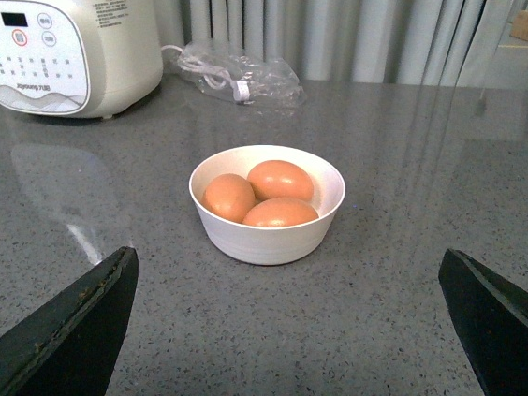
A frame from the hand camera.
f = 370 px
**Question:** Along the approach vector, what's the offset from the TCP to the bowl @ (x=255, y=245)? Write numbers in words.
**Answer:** one hundred eighteen millimetres

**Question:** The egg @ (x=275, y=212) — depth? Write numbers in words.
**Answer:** two hundred fifty-six millimetres

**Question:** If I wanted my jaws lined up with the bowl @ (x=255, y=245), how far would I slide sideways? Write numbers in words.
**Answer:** left by seven millimetres

